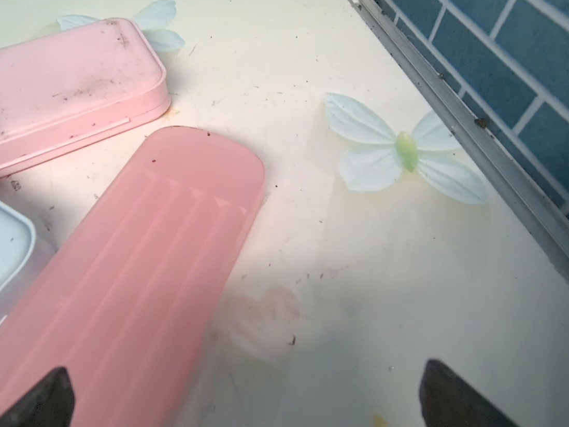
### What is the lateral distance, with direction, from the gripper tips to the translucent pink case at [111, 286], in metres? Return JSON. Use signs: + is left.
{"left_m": 0.059}

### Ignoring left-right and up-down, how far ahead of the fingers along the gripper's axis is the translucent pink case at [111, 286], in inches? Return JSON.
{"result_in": 2.4}

